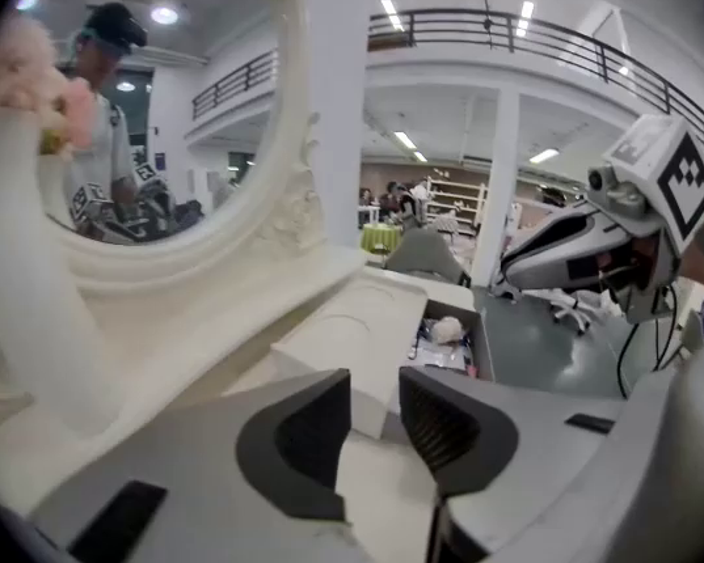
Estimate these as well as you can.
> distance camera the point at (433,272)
Close to 1160 mm.
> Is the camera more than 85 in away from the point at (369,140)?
Yes.
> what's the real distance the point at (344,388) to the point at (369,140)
I get 4727 mm.
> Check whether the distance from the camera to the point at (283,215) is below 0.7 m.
Yes.
